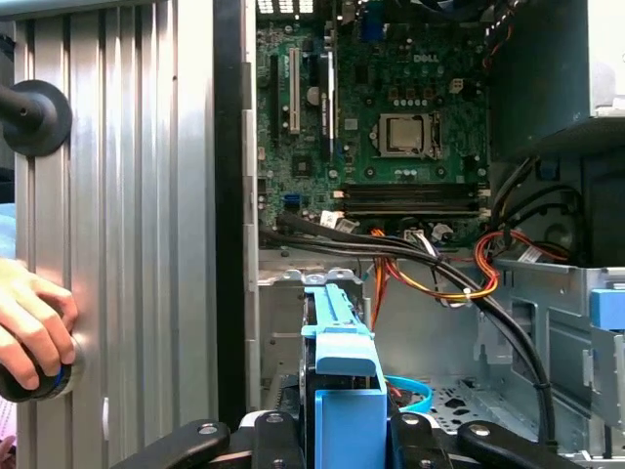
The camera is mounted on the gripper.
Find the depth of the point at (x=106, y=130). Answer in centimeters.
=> 42.5 cm.
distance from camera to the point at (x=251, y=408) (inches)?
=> 10.0 in.
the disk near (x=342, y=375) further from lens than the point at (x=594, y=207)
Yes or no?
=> No.
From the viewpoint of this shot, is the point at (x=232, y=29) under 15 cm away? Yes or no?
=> No.
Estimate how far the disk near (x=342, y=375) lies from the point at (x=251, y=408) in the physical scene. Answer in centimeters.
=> 16.1 cm.
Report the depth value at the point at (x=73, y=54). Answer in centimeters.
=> 42.5 cm.
